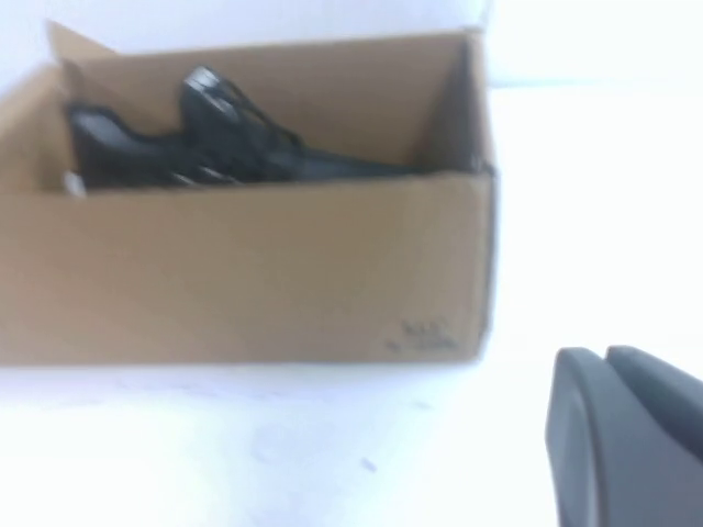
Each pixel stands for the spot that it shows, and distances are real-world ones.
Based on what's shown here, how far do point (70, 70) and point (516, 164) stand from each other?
37.5 cm

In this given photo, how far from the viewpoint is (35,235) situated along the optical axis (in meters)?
0.33

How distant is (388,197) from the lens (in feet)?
1.01

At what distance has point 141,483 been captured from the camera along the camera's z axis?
13.68 inches

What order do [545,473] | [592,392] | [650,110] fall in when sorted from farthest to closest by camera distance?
[650,110] > [545,473] > [592,392]

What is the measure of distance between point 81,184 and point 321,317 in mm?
240

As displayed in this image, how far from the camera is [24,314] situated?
376 mm

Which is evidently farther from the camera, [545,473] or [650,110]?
[650,110]

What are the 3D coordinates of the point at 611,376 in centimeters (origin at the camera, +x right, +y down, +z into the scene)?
(4.1, 1.6, 10.2)

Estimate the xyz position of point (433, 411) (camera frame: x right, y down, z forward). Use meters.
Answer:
(0.051, 0.078, 0.369)

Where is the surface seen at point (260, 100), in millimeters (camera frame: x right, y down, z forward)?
(-59, -125, 484)

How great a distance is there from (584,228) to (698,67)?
279mm

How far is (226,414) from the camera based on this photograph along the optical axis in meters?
0.38

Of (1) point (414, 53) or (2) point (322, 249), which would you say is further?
(1) point (414, 53)

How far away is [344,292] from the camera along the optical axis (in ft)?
1.16

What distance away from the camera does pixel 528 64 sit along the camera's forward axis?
0.67 meters

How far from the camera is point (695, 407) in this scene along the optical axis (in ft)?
0.30

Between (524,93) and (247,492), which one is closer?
(247,492)

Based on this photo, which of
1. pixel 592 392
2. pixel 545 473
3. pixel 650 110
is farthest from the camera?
pixel 650 110

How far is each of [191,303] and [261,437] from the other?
0.274 feet

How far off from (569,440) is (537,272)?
370 mm

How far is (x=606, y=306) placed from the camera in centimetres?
42.6

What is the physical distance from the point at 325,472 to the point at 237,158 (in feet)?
0.75
